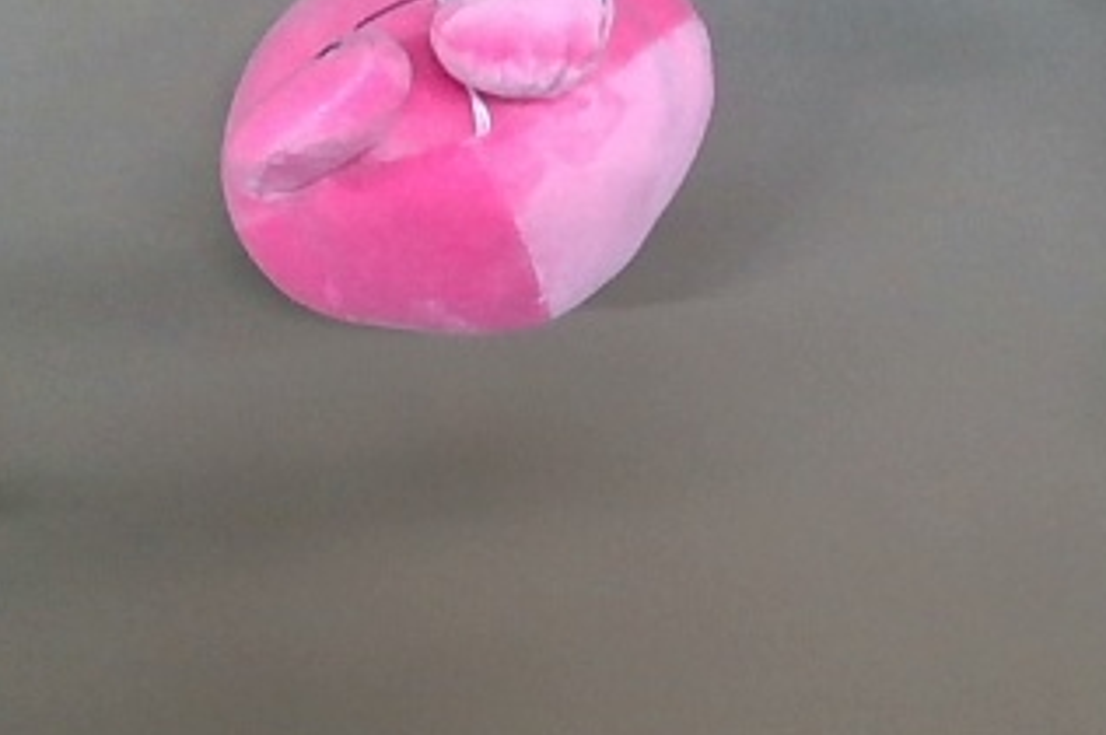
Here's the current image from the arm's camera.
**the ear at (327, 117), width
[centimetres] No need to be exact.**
3 cm

